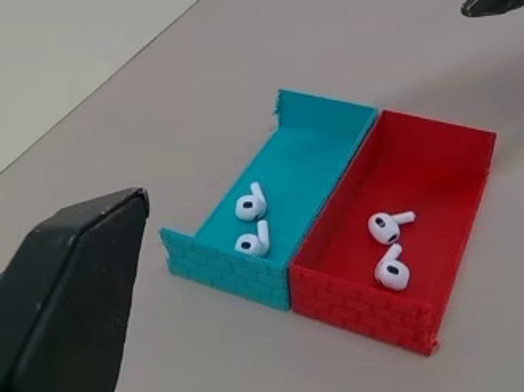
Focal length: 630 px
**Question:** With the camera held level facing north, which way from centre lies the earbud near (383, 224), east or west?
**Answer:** east

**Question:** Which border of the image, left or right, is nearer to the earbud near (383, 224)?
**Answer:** right

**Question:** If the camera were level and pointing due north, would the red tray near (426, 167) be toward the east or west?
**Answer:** east

